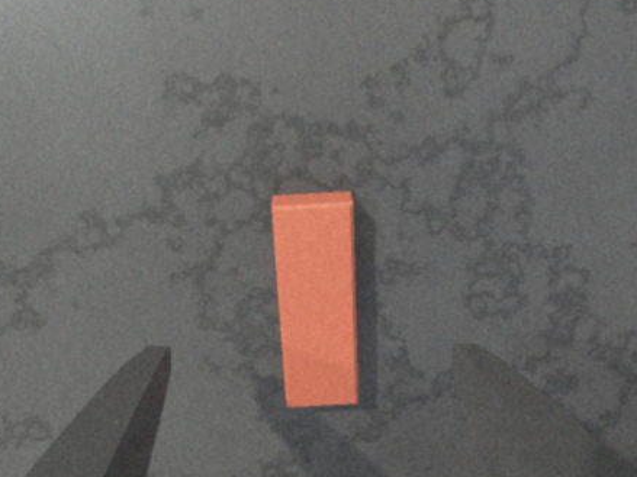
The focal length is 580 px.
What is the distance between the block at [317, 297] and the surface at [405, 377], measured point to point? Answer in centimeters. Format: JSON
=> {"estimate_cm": 5.6}
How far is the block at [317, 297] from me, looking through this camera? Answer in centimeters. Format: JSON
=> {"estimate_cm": 19.8}
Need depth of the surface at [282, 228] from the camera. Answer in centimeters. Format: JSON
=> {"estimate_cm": 18.8}
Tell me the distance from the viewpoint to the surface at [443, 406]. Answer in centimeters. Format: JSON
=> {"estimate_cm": 23.3}
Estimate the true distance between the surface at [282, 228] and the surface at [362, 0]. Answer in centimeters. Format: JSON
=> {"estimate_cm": 7.5}
